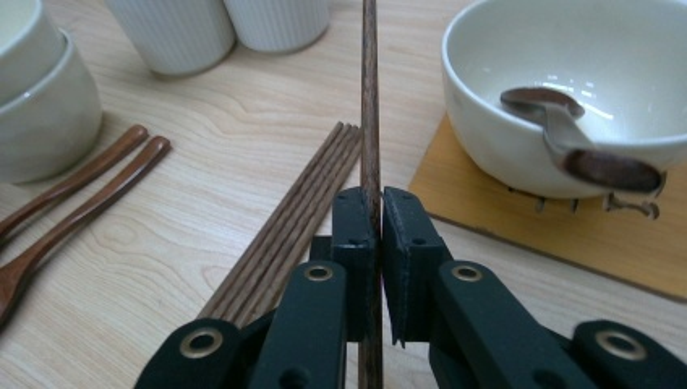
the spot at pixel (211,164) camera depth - 23.7 centimeters
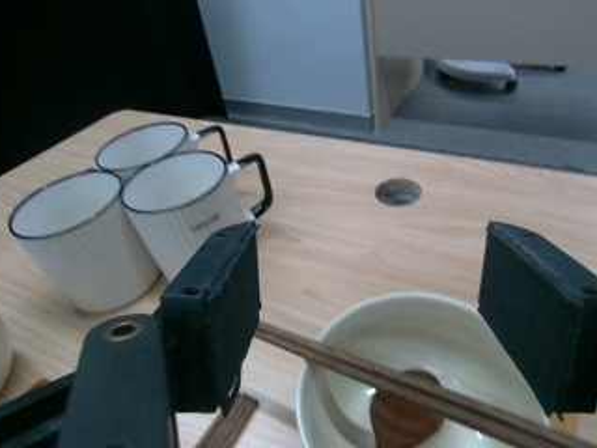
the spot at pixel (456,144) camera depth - 151.2 centimeters
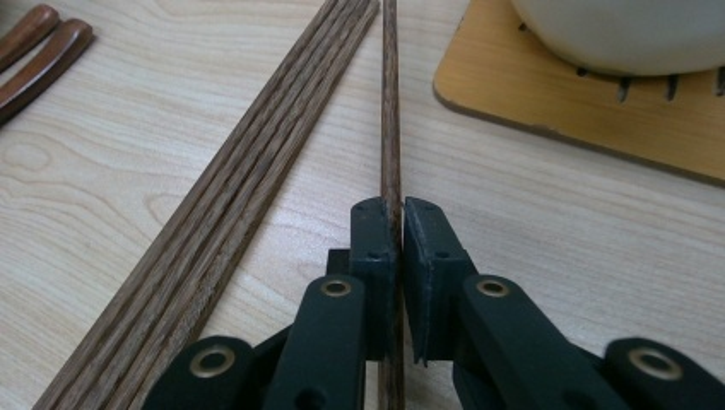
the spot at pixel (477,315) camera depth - 6.3 centimeters
